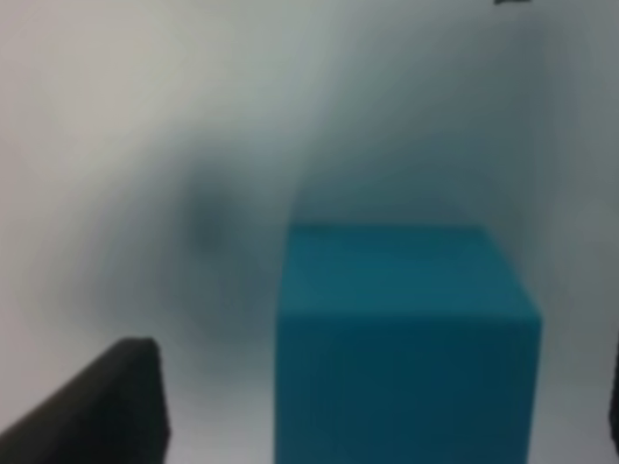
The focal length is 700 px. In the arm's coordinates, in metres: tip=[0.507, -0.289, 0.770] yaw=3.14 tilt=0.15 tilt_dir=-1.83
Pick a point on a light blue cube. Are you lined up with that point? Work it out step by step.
Light blue cube: pixel (403, 336)
Where the gripper would land: (381, 368)
Gap right in the picture ≈ 0.002 m
Gap up in the picture ≈ 0.011 m
Picture right, in the arm's axes = (cos(yaw), sin(yaw)) = (cos(3.14), sin(3.14)) = (-1.000, 0.002)
Picture up, in the arm's axes = (-sin(yaw), cos(yaw)) = (-0.002, -1.000)
Move = gap right × picture right + gap up × picture up = 0.002 × (-1.000, 0.002) + 0.011 × (-0.002, -1.000) = (-0.002, -0.011) m
Target = tip + move = (0.507, -0.289) + (-0.002, -0.011) = (0.505, -0.300) m
Length of the move = √((-0.002)² + (-0.011)²) = 0.011 m
Lined up (within 0.02 m)? 0.011 < 0.02, so yes
